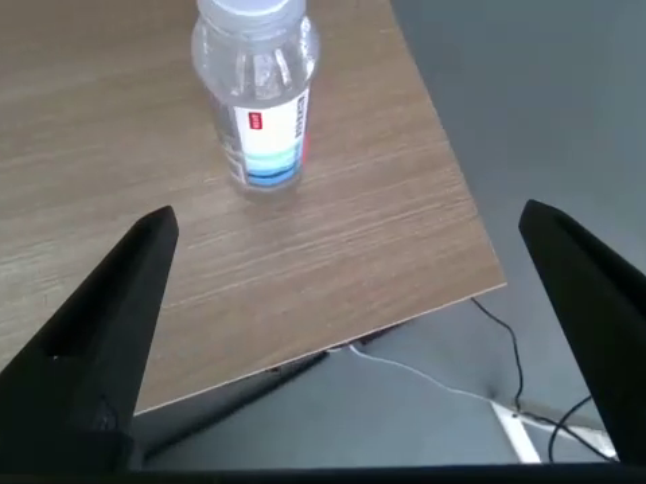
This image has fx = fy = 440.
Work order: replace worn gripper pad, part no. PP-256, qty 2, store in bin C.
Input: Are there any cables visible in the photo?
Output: Yes, there are
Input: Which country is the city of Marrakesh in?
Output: Marrakesh is in Morocco.
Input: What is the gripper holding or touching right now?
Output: Nothing
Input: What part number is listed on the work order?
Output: The part number listed is PP-256.
Input: Does the surface at x=349, y=41 fall at a range of less than 20 cm from the camera? Answer in JSON.
Output: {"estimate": false}
Input: From the camera's point of view, which is nearer: the surface at x=435, y=390 or the surface at x=226, y=174? Answer in JSON.
Output: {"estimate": "surface at x=226, y=174"}
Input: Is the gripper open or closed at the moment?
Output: The gripper is open.
Input: Determine the additional camera distance of the surface at x=512, y=432 over the counter at pixel x=46, y=202. Answer in centimeters. Answer in JSON.
Output: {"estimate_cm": 69.8}
